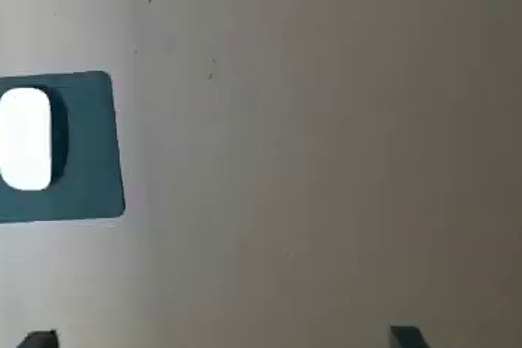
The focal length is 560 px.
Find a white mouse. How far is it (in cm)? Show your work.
Pixel: (22, 116)
Edge pixels: (23, 88), (23, 189)
Apparent size = 189 − 88 = 101 px
True size ≈ 10.9 cm
Depth = focal length × true size ÷ apparent size = 560 × 10.9 ÷ 101 = 60.4 cm
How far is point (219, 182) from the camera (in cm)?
61.6
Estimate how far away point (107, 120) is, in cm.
60.9
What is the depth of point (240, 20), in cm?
59.1
